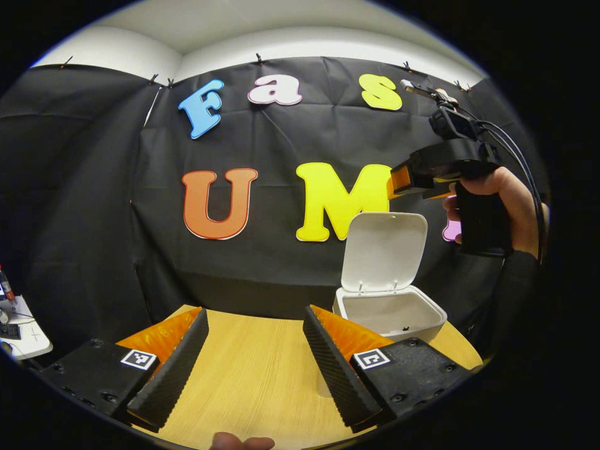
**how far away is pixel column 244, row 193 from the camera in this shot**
Approximately 64.8 cm

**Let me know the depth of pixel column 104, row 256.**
Approximately 42.3 cm

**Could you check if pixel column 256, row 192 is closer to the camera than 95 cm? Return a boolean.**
True

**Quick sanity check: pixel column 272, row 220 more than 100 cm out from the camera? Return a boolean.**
False

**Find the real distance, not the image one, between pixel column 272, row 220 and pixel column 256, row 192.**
Approximately 12.1 cm

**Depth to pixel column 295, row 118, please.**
Approximately 63.5 cm

